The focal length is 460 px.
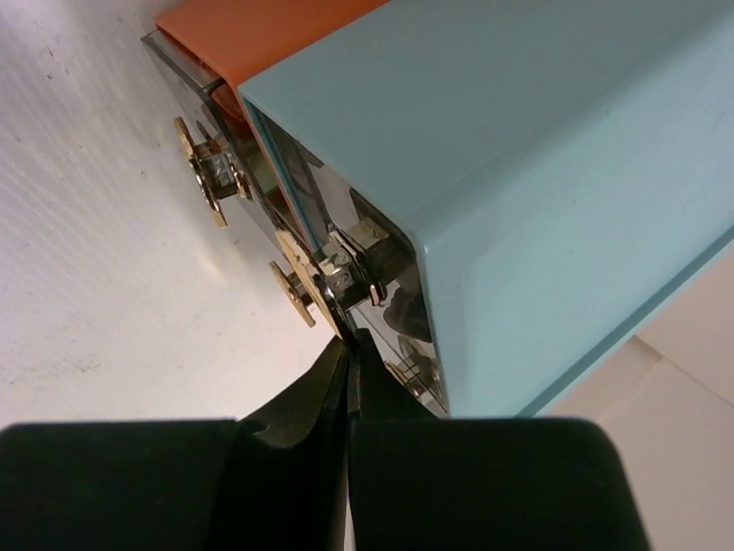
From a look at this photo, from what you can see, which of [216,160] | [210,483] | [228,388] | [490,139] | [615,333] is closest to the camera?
[210,483]

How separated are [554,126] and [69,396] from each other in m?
0.25

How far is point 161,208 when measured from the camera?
19.7 cm

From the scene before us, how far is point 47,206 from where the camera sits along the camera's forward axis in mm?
169

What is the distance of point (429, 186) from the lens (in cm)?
8.8

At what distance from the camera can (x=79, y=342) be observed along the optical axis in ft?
0.70

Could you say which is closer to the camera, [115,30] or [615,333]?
[115,30]

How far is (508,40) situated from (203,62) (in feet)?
0.27

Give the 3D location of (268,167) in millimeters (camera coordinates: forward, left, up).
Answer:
(142, 31, 35)

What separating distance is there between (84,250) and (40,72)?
7.1 cm

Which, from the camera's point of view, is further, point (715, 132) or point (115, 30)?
point (115, 30)

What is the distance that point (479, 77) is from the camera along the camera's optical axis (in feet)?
0.34

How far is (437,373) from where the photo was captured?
0.13 metres

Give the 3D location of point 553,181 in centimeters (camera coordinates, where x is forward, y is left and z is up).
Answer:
(9.6, -3.9, 2.1)

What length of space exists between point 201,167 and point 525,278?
0.11 metres

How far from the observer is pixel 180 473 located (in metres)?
0.03

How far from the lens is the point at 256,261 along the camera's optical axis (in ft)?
0.81

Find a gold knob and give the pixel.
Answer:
[296, 293]
